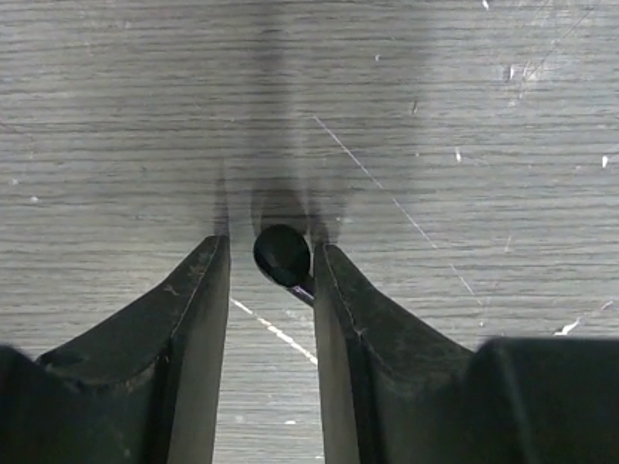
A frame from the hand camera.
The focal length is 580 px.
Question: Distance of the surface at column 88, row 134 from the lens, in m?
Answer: 0.131 meters

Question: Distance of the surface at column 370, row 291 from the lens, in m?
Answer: 0.108 meters

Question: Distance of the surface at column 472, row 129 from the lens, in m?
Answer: 0.132 meters

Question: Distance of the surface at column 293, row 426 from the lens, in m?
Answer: 0.203 meters

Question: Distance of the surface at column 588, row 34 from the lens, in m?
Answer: 0.119 meters

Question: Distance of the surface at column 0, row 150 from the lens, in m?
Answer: 0.133 meters

